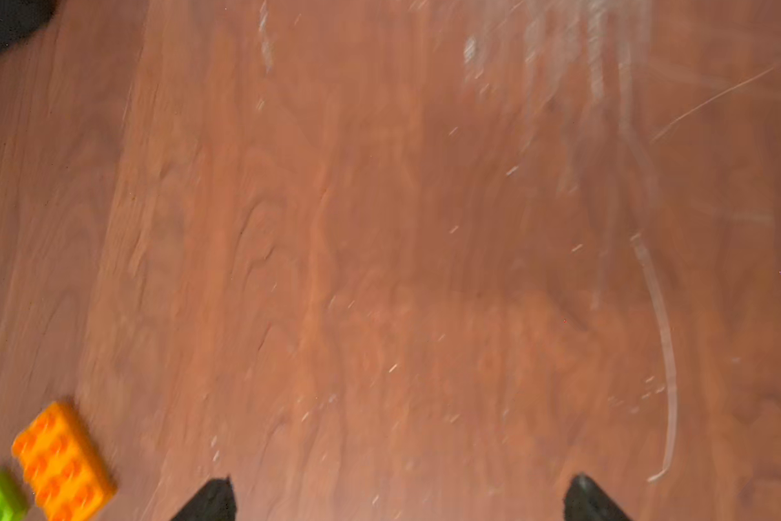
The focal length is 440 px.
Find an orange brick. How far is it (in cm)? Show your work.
Location: (62, 465)
Edges: (37, 418), (87, 520)
Span in pixels = √((87 − 37)² + (520 − 418)²) = 114 px
True span ≈ 6.3 cm
Depth = focal length × true span ÷ span in pixels = 440 × 6.3 ÷ 114 = 24.3 cm
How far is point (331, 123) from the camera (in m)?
0.278
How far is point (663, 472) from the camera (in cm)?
21.0
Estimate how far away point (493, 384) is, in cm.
23.0
